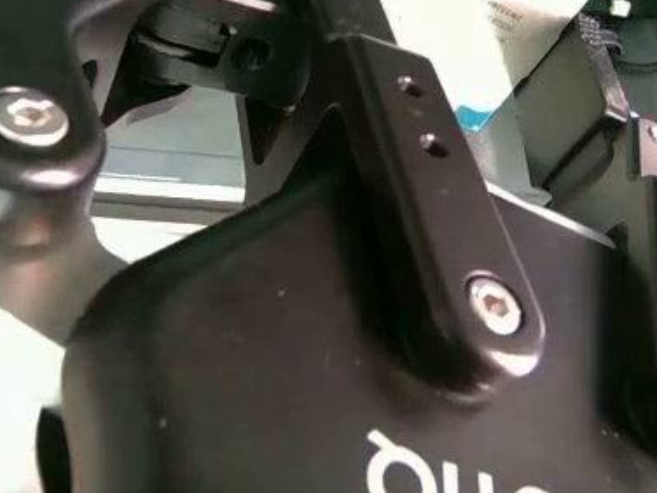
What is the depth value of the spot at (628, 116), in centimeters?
11.4 cm
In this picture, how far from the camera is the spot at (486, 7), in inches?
5.0 in
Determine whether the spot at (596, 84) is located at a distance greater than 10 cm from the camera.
yes
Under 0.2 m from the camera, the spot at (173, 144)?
no
